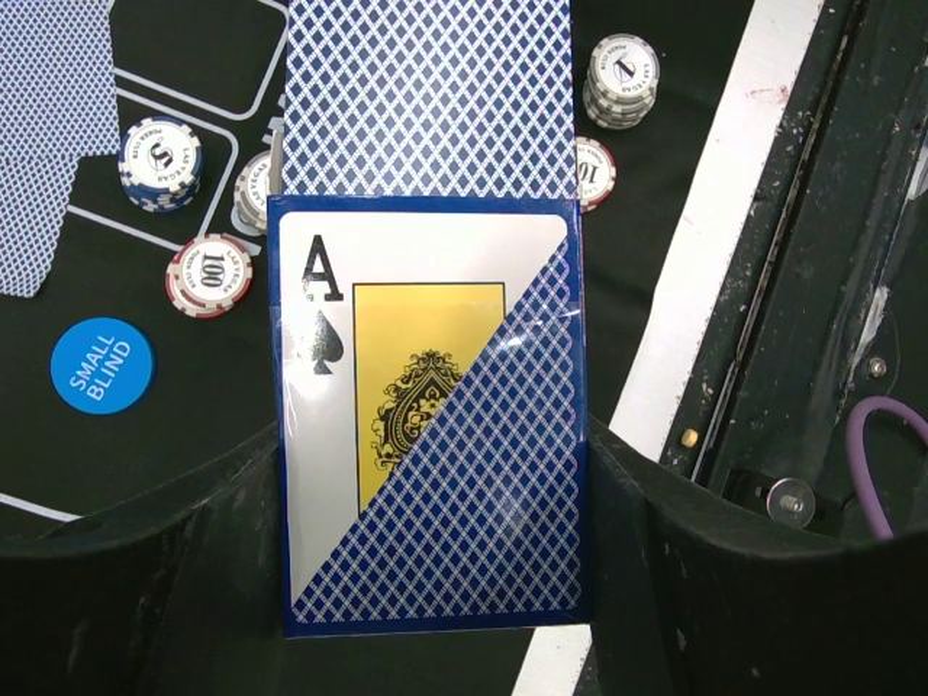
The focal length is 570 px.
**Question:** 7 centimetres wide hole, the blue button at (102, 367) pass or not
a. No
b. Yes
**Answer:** b.

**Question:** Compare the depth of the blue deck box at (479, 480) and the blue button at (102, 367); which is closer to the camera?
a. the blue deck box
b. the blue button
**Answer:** a.

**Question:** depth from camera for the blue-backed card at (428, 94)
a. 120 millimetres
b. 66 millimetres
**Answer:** a.

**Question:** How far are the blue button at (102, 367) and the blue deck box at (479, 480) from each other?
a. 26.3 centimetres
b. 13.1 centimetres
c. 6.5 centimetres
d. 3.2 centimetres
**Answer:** a.

